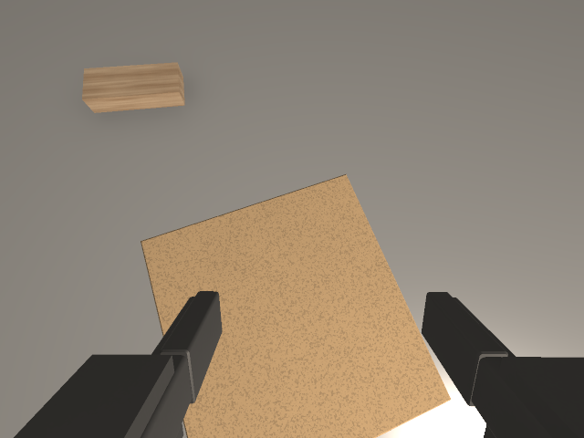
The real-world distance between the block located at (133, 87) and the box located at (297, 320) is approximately twenty-six centimetres.
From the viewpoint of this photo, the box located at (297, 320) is fourteen centimetres away.
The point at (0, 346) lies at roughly twenty-one centimetres from the camera.
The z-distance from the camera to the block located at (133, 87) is twenty-six centimetres.
